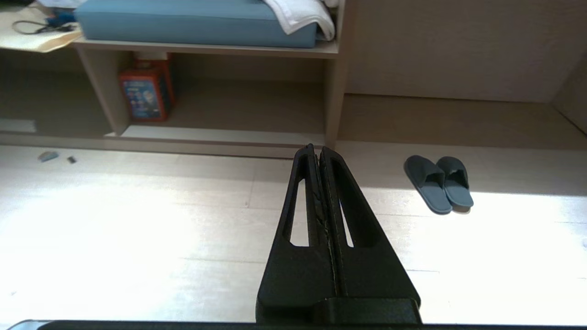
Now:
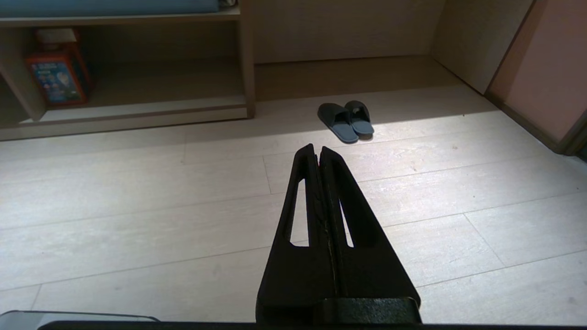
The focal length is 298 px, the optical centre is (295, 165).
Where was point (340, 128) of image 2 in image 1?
[430, 191]
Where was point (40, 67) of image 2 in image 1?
[130, 84]
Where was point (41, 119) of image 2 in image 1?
[123, 134]
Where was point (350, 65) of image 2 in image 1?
[448, 108]
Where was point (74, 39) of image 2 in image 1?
[165, 58]
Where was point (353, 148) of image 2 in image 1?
[443, 221]
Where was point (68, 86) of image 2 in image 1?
[152, 104]
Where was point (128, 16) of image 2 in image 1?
[219, 45]
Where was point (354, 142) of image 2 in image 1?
[446, 213]
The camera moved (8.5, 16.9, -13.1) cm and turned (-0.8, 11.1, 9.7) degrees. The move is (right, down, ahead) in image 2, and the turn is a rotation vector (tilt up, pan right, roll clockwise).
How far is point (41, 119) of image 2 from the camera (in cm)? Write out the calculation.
In image 1: (123, 134)
Lens distortion: small
Corrected for the turn = (123, 134) rotated by (0.8, -11.1, -9.7) degrees = (31, 164)
Parallax in y = 164 − 119 = 45 px
Pixels from centre = 164 − 165 = -1 px
Depth = (focal length × move down − pixels from centre × move ahead) / parallax = (298 × 16.9 − (-1) × (-13.1)) / 45 = (5036.2 − 13.1) / 45 = 5023.1 / 45 = 111.6 cm
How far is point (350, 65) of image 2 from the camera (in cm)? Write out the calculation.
In image 1: (448, 108)
Lens distortion: small
Corrected for the turn = (448, 108) rotated by (0.8, -11.1, -9.7) degrees = (371, 89)
Parallax in y = 89 − 65 = 24 px
Pixels from centre = 89 − 165 = -76 px
Depth = (focal length × move down − pixels from centre × move ahead) / parallax = (298 × 16.9 − (-76) × (-13.1)) / 24 = (5036.2 − 995.6) / 24 = 4040.6 / 24 = 168.4 cm
